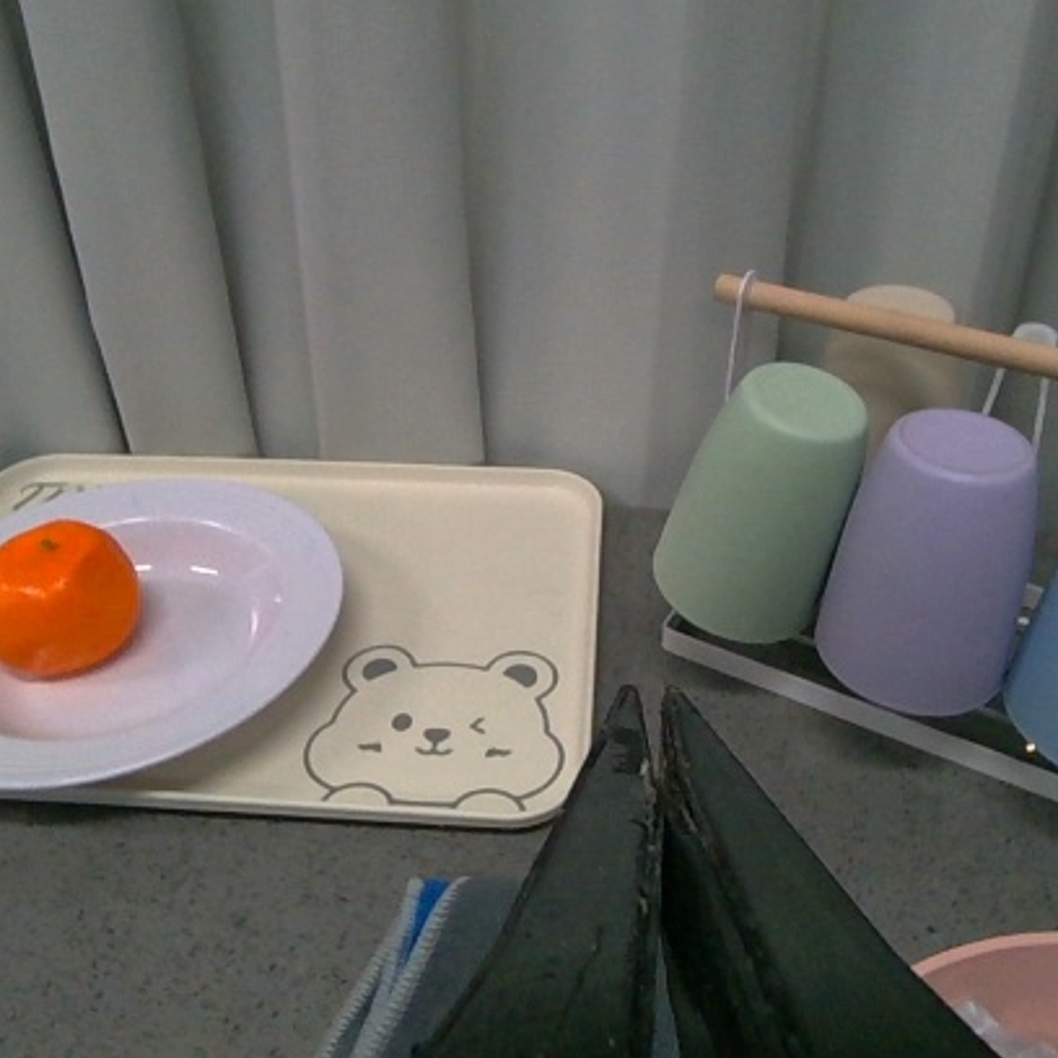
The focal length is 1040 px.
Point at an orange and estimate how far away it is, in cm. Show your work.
Position in the image: (55, 592)
Endpoints: (22, 532), (89, 667)
Size in the image = √((89 − 22)² + (667 − 532)²) = 151 px
Physical size ≈ 7.3 cm
Depth = focal length × physical size ÷ size in the image = 1040 × 7.3 ÷ 151 = 50.3 cm
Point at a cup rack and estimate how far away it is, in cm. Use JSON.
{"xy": [984, 742], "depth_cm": 45.5}
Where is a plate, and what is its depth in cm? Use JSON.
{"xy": [239, 566], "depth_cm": 56.4}
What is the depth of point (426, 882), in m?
0.39
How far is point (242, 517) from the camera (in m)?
0.57
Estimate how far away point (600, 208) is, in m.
0.55
